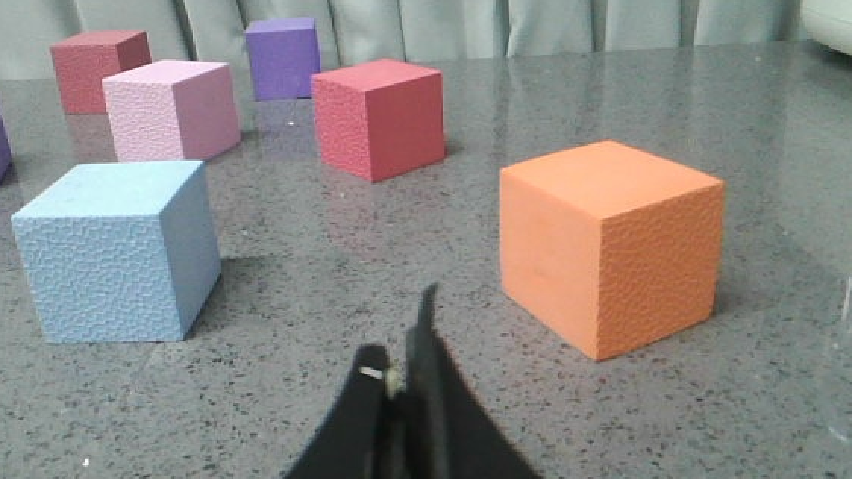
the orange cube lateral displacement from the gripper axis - right 0.073 m
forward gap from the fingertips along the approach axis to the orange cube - 0.141 m
